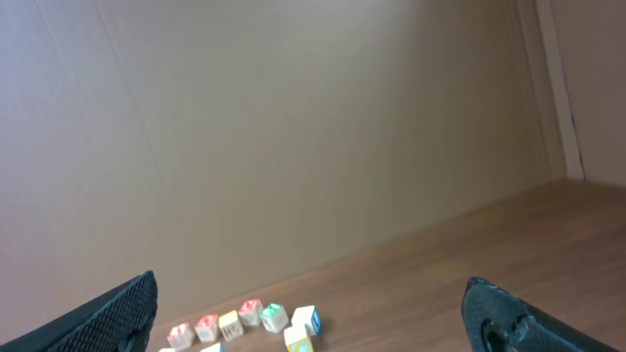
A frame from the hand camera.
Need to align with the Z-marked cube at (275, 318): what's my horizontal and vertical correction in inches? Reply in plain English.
Move the gripper 2.2 in to the left and 13.2 in down.
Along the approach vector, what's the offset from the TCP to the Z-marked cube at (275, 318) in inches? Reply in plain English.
Close to 11.1 in.
